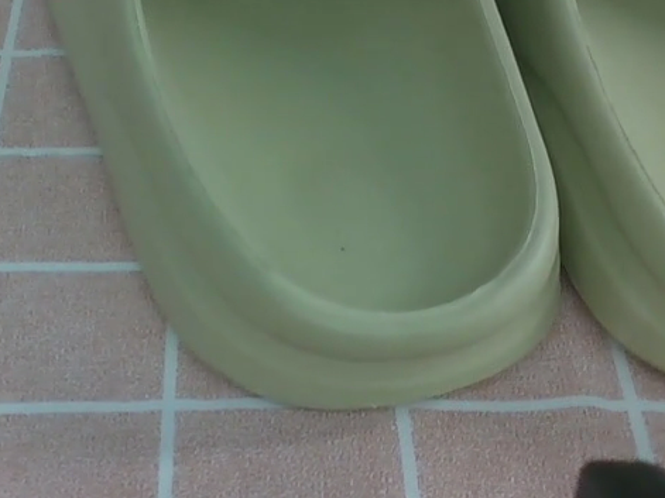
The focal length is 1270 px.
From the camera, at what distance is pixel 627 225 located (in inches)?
10.40

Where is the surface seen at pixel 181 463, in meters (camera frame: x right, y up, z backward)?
(-0.030, -0.042, -0.250)

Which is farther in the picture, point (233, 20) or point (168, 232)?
point (233, 20)

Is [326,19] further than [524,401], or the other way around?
[326,19]

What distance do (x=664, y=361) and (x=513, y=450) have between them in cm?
3.7

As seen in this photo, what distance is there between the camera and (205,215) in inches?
9.97

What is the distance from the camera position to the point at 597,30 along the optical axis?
0.325m

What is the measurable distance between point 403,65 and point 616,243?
7.2cm

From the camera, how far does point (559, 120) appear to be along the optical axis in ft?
0.925

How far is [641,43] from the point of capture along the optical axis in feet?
1.064

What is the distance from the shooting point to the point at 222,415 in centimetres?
25.8

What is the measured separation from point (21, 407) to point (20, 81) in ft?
0.351

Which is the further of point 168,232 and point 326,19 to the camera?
point 326,19

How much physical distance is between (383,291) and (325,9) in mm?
99

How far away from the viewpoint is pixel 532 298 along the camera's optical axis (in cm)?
25.9

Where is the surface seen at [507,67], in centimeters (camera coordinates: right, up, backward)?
(3.9, 4.0, -28.7)

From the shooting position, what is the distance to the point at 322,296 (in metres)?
0.258

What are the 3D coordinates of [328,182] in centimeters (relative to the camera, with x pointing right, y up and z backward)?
(-0.1, 1.5, -28.6)

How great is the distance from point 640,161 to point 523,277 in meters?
0.034

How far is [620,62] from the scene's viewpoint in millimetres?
316

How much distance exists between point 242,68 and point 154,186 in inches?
2.31
